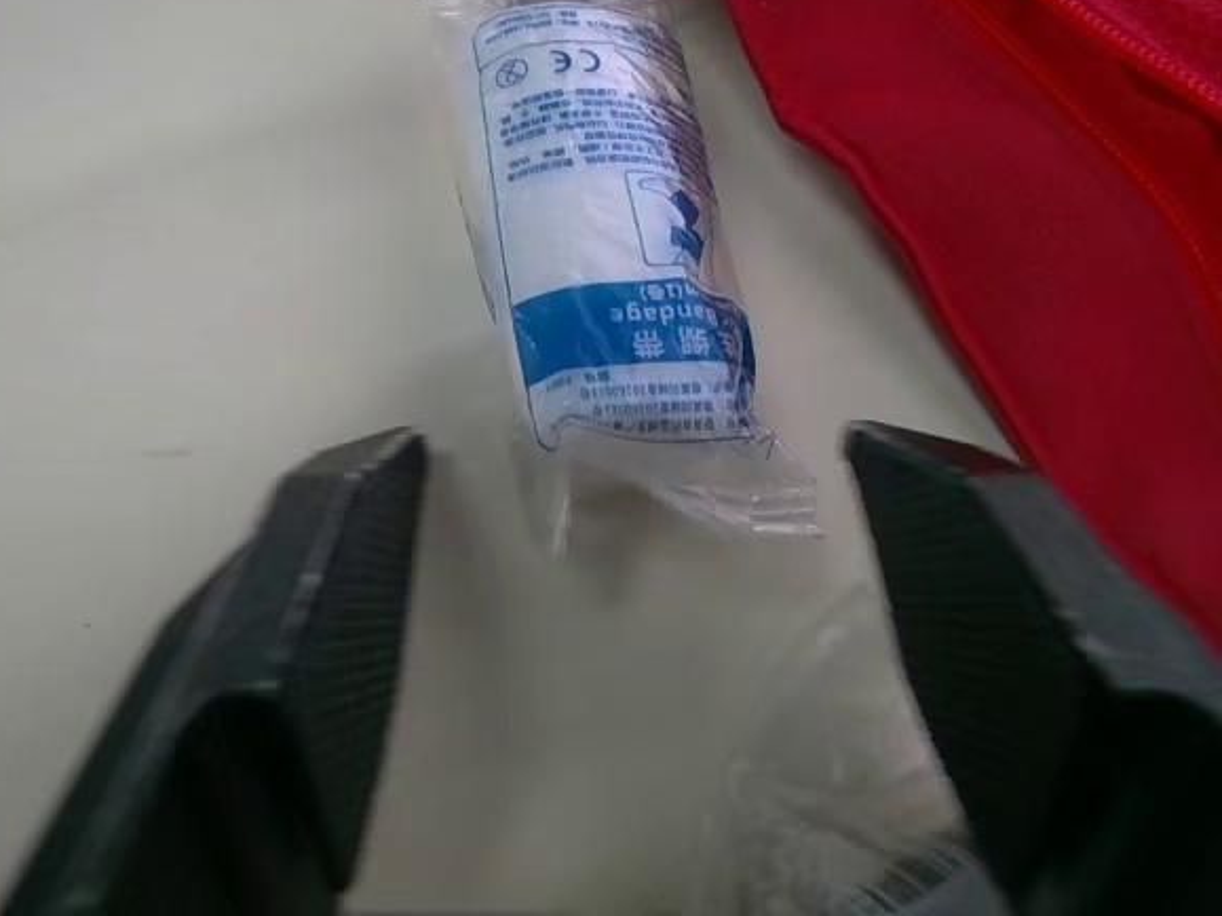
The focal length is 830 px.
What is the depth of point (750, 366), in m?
0.108
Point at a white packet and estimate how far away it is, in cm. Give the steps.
Pixel: (585, 193)
Opposite edges: (488, 301), (718, 231)
Size in pixels = sqrt((718 - 488)**2 + (301 - 231)**2) = 240 px
Physical size ~ 3.3 cm
Depth = focal length * physical size / size in pixels = 830 * 3.3 / 240 = 11.4 cm
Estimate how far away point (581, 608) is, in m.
0.103
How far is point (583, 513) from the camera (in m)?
0.109
